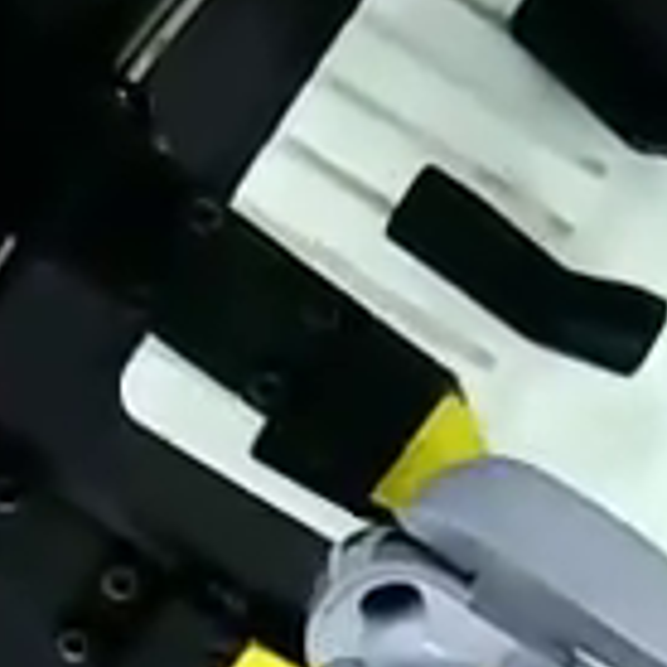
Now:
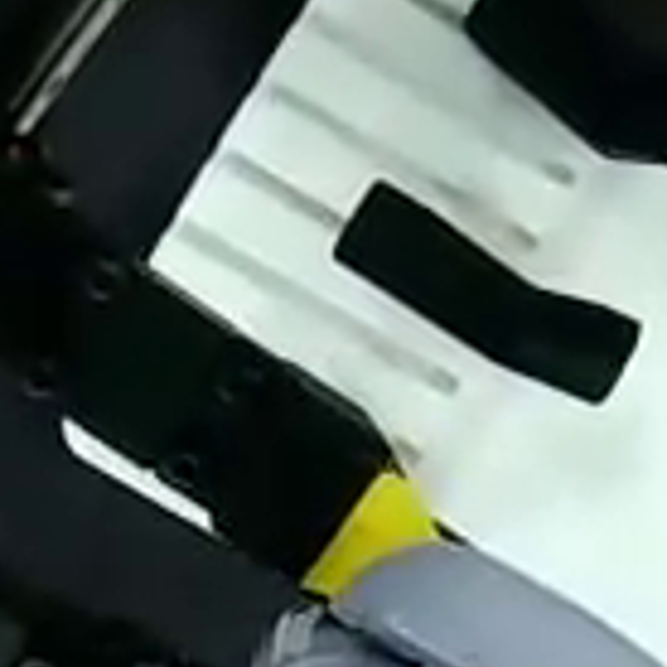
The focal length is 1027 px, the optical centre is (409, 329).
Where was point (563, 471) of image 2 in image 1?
[595, 440]
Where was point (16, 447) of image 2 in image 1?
[73, 409]
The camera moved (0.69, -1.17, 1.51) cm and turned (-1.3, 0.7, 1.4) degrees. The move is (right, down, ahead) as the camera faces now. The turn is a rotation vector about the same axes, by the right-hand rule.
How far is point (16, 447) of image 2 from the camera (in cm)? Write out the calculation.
Match in image 1: (73, 409)
Lens distortion: too large to triangulate
Depth: about 23.5 cm
